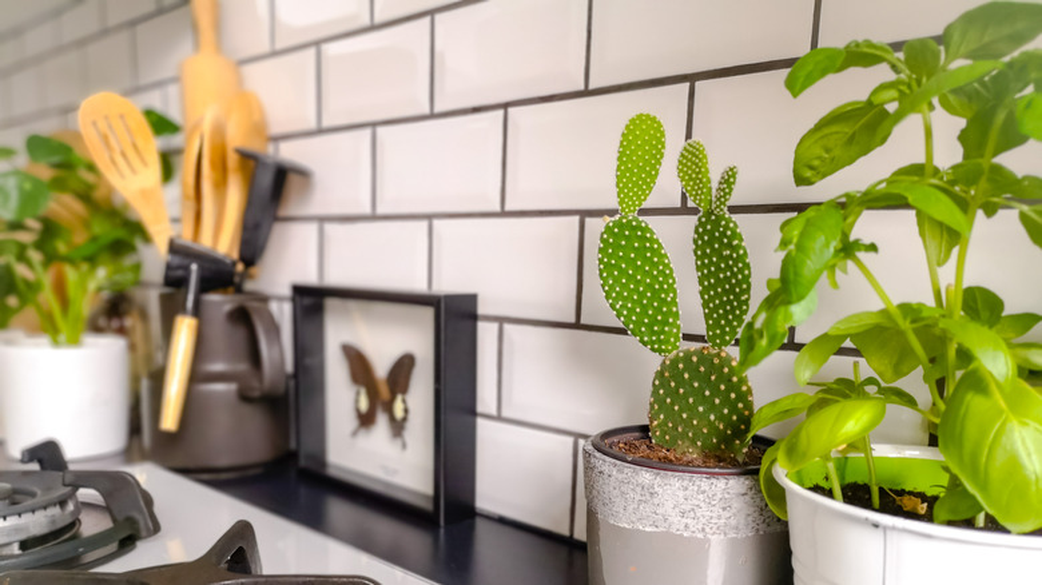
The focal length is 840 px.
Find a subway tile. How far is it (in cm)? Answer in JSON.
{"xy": [780, 126], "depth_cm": 57.9}
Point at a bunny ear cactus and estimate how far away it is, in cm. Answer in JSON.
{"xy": [652, 298], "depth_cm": 52.7}
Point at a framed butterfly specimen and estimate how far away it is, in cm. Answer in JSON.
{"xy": [389, 393], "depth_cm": 80.4}
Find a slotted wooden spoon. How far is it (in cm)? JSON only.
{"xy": [127, 159], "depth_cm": 83.9}
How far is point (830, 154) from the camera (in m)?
0.48
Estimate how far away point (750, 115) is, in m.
0.59
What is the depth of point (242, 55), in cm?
95.3
